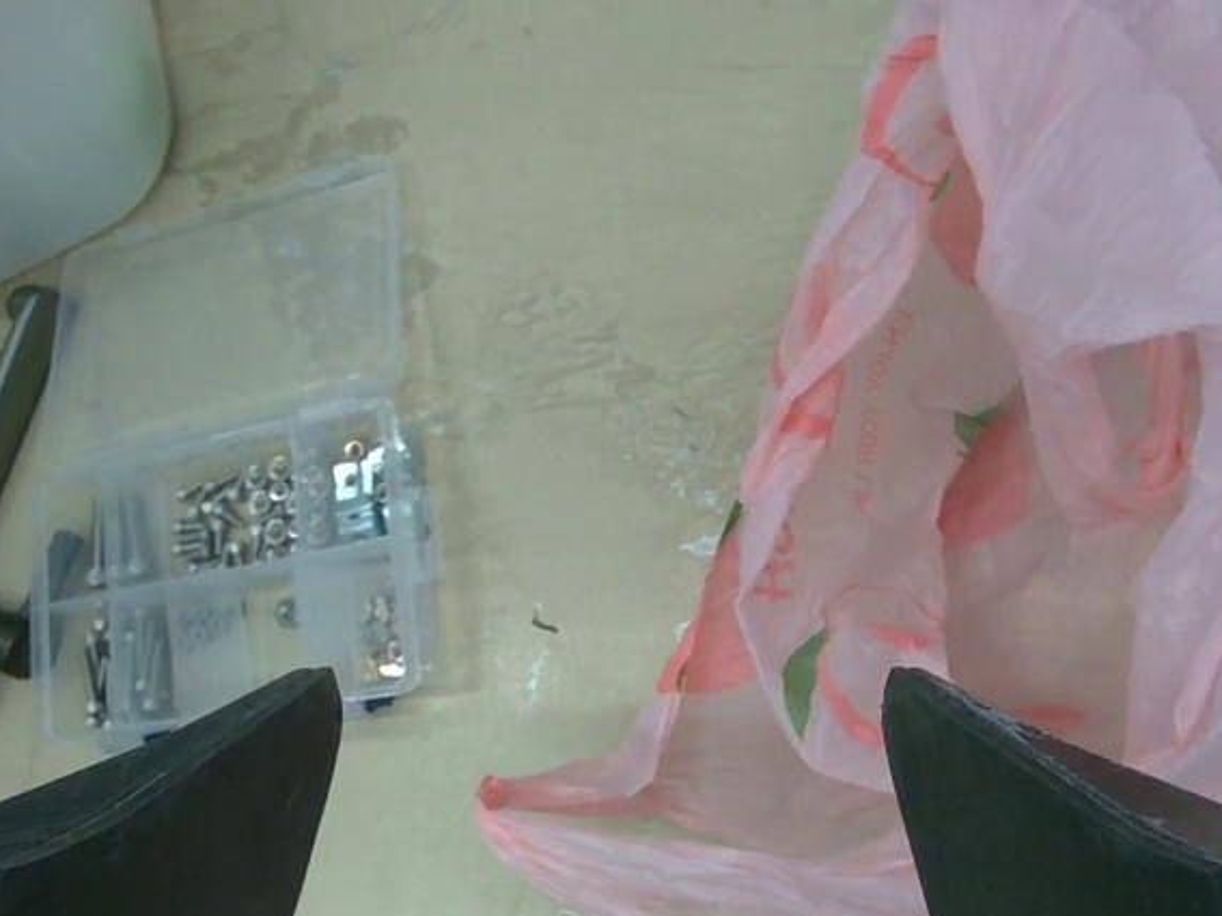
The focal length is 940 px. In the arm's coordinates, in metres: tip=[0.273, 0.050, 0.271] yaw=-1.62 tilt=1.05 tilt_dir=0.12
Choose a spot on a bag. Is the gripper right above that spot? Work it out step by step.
Bag: pixel (1130, 468)
Where the gripper would land: (778, 720)
Offset right in the picture ≈ 0.109 m
Offset up in the picture ≈ 0.063 m
Picture right, in the arm's axes = (cos(yaw), sin(yaw)) = (cos(-1.62), sin(-1.62)) = (-0.049, -0.999)
Picture up, in the arm's axes = (-sin(yaw), cos(yaw)) = (0.999, -0.049)
Move = offset right * picture right + offset up * picture up = 0.109 * (-0.049, -0.999) + 0.063 * (0.999, -0.049) = (0.058, -0.112) m
Target = tip + move = (0.273, 0.050) + (0.058, -0.112) = (0.331, -0.062) m
Distance to move = sqrt(0.058^2 + (-0.112)^2) = 0.126 m
Lined up (within 0.02 m)? 0.126 >= 0.02, so no
